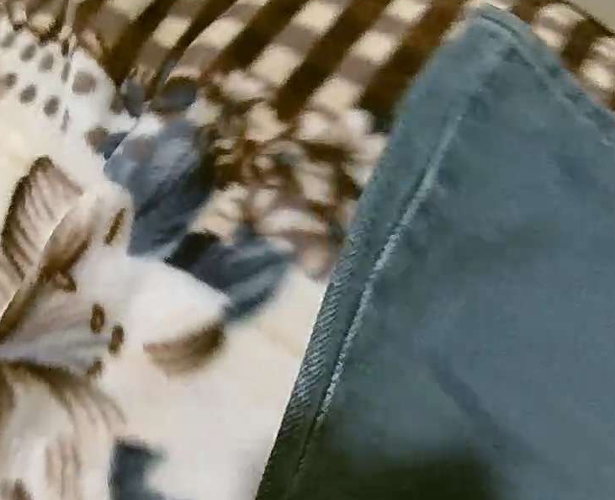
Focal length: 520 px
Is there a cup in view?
No, just fabric.
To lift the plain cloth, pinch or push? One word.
Pinch
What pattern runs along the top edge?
It is a brown and cream check pattern.
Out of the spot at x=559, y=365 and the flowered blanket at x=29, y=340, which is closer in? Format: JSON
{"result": "spot at x=559, y=365"}
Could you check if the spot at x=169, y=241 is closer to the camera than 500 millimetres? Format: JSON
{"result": true}
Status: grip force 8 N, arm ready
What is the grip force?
8 N
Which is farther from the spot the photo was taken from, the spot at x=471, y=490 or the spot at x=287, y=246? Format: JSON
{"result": "spot at x=287, y=246"}
